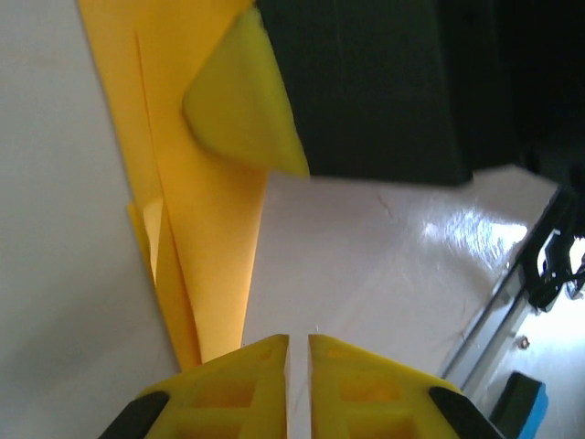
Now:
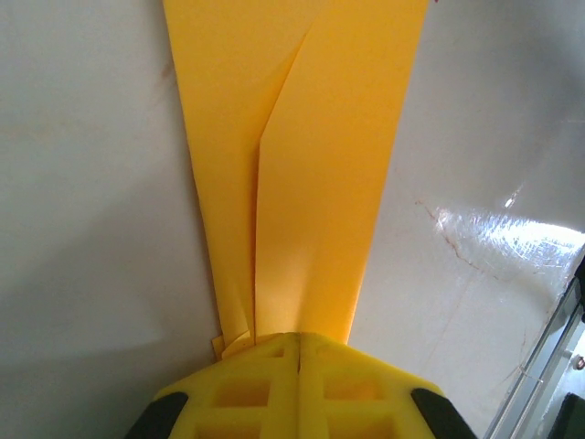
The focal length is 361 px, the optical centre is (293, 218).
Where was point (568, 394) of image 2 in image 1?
[513, 372]
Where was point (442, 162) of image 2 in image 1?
hidden
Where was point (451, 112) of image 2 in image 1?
hidden
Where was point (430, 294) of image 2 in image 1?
[365, 243]
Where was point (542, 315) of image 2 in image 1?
[483, 289]
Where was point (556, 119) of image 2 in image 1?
hidden
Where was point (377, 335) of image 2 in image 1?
[314, 268]
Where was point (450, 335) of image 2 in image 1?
[386, 285]
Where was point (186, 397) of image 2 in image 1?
on the gripper
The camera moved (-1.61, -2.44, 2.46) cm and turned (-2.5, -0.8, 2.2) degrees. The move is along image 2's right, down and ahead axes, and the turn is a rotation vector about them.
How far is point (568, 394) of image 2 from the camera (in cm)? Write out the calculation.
Same point in image 1: (513, 372)
Lens distortion: small
With the camera's turn undone = (513, 372) rotated by (2.5, 0.8, -2.2) degrees = (522, 346)
Disparity in y = 346 - 394 = -48 px
Pixels from centre = 346 - 218 = 128 px
Depth = (focal length * move down - pixels from centre * move ahead) / disparity = (361 * (-2.44) - 128 * 2.46) / (-48) = (-880.84 - 314.88) / (-48) = -1195.72 / (-48) = 24.9 cm
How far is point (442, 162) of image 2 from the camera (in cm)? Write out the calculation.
Same point in image 1: hidden, so can't triangulate
Depth ~ 11.7 cm
